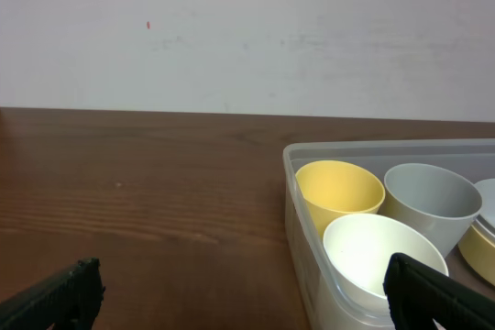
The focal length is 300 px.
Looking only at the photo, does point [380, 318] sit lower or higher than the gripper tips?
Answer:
Lower
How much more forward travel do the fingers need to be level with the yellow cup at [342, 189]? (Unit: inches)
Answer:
7.2 inches
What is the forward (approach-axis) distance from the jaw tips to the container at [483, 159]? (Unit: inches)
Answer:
8.4 inches
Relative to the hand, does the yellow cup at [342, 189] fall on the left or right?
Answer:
Right
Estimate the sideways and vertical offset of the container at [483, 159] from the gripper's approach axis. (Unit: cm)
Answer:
Right: 26.1 centimeters and down: 6.0 centimeters
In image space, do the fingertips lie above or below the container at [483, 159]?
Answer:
Below
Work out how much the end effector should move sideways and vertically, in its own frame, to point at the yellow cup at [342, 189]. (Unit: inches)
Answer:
Right: 4.1 inches and down: 3.1 inches
